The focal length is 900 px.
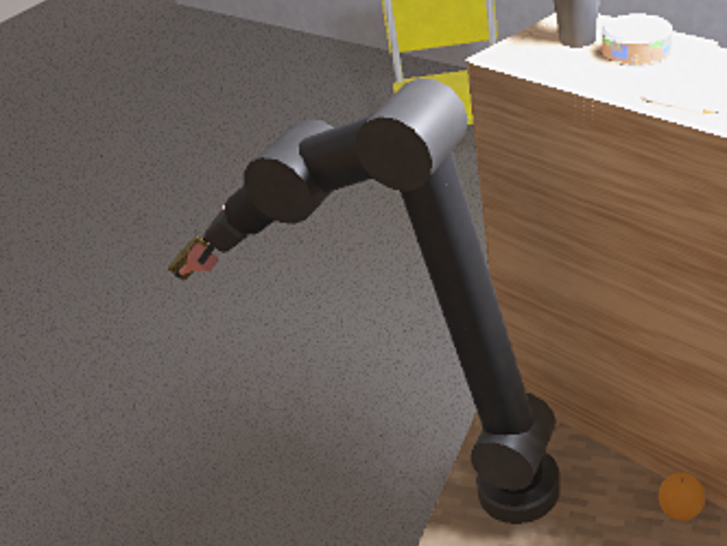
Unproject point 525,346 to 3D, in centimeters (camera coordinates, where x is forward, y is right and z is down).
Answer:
(130.2, 23.3, 10.7)

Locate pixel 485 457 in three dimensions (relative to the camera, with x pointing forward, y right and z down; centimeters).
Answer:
(116.0, 15.7, 23.6)

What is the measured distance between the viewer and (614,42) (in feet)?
3.307

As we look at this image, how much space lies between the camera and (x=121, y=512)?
2656 mm

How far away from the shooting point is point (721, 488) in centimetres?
113.3

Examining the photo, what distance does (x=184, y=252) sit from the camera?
1.252m

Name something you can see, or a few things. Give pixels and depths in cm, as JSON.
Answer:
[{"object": "can", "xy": [636, 40], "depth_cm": 99.3}]

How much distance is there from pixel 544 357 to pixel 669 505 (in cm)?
27.1

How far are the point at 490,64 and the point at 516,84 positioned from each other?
1.96 inches

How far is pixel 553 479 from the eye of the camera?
1.208 metres

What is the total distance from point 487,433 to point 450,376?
1682mm

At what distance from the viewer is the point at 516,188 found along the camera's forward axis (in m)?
1.139

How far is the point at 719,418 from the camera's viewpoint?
1.069 m

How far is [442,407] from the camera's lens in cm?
273.3
